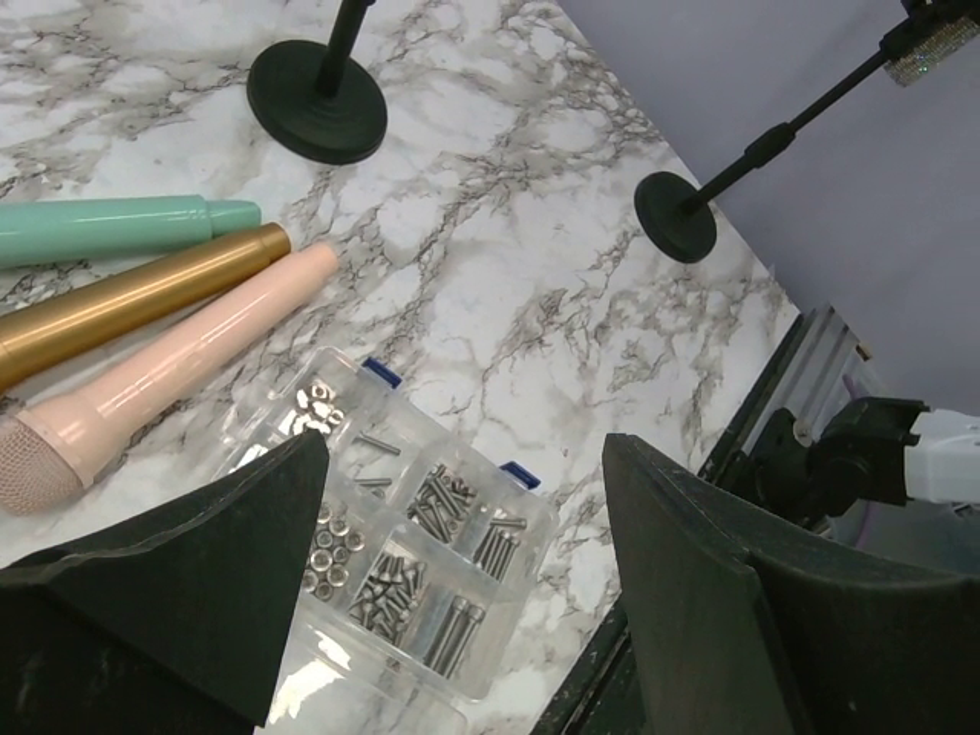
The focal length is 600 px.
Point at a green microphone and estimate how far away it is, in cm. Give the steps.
Pixel: (86, 228)
Edge pixels: (128, 199), (131, 254)
Span in pixels = sqrt((131 - 128)^2 + (254 - 199)^2) = 55 px
Physical span ≈ 3.2 cm
Depth = focal length * physical span / span in pixels = 600 * 3.2 / 55 = 34.9 cm
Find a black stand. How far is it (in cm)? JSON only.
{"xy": [314, 98], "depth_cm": 46.2}
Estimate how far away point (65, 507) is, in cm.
31.2
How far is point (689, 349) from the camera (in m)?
0.605
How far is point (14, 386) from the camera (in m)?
0.303
